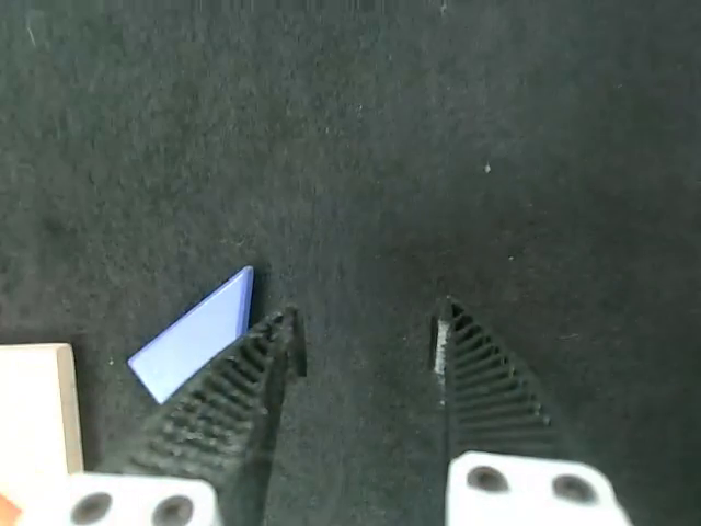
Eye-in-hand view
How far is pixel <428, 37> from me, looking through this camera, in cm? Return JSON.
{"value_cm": 15.2}
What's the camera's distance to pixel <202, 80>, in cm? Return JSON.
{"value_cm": 15.4}
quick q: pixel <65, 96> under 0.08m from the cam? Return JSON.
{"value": false}
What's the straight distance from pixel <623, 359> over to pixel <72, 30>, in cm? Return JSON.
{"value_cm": 19.8}
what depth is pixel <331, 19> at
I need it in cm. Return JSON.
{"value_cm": 15.2}
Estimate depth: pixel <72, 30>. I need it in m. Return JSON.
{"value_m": 0.155}
